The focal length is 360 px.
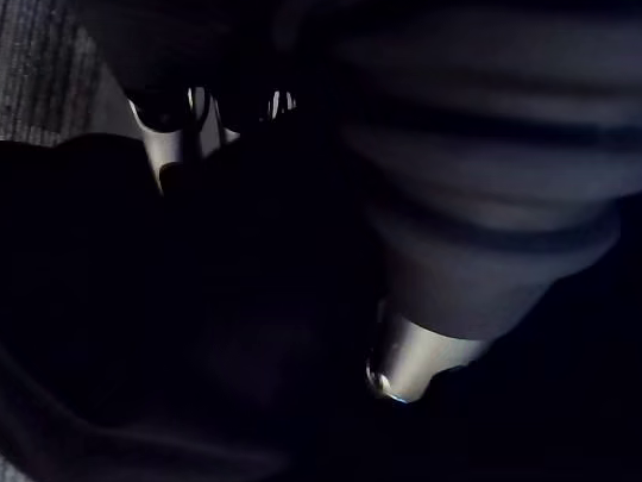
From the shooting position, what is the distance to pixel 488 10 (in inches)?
1.85

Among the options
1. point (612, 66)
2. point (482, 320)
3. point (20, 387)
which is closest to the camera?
point (612, 66)

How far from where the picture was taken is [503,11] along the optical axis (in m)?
0.046

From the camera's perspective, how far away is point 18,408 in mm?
95

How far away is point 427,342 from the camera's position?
0.228ft

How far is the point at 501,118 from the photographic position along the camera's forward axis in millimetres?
52

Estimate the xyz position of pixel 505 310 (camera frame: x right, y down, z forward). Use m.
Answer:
(0.034, 0.013, 0.065)

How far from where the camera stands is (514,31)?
0.153ft

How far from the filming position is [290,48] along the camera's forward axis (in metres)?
0.072

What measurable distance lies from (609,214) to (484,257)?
0.072 ft

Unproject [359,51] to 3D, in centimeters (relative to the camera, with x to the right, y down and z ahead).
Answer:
(0.6, -3.0, 5.9)

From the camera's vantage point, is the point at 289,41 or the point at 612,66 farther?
the point at 289,41

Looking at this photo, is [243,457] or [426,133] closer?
[426,133]

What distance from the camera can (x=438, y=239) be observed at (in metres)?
0.061

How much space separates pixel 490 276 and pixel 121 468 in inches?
3.73
